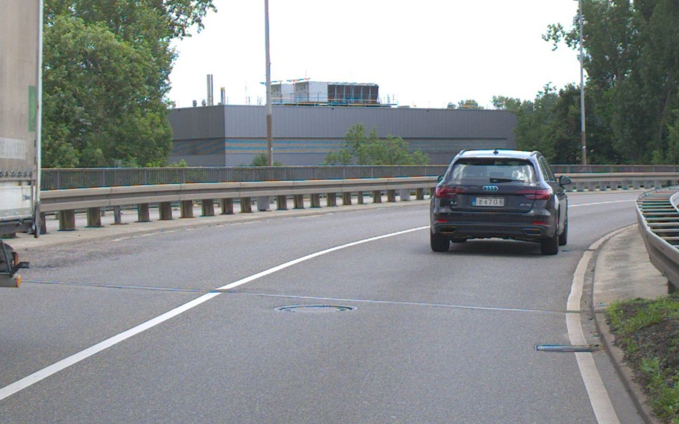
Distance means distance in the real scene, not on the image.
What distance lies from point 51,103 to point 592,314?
18.8ft

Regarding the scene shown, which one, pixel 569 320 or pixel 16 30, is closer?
pixel 16 30

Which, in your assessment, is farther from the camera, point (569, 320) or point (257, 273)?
point (257, 273)

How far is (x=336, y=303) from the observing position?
60.0ft

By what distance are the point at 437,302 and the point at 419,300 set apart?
1.11ft

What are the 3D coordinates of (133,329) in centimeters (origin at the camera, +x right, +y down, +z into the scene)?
(-173, 98, 1580)

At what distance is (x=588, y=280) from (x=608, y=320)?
4.03 metres

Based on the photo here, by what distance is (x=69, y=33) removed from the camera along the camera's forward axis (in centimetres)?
1457

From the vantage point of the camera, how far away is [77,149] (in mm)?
14851

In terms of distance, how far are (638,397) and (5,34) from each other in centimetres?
483

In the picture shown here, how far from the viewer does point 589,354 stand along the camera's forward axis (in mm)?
14104

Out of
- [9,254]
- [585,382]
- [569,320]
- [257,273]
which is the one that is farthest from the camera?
[257,273]

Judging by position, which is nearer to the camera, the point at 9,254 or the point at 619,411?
the point at 619,411

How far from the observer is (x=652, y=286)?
18494 millimetres

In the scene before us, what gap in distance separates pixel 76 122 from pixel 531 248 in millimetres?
12753

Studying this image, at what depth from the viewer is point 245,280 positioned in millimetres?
20899

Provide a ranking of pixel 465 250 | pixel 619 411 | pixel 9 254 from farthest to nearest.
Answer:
pixel 465 250 → pixel 9 254 → pixel 619 411

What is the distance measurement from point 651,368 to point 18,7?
4.97 meters

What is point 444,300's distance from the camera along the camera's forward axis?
60.8 ft

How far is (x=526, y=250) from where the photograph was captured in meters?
26.2

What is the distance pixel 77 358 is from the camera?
1385 centimetres

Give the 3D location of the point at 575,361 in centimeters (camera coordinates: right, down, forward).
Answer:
(172, 108, 1365)

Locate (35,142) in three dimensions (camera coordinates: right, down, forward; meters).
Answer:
(-2.19, -0.50, 13.46)
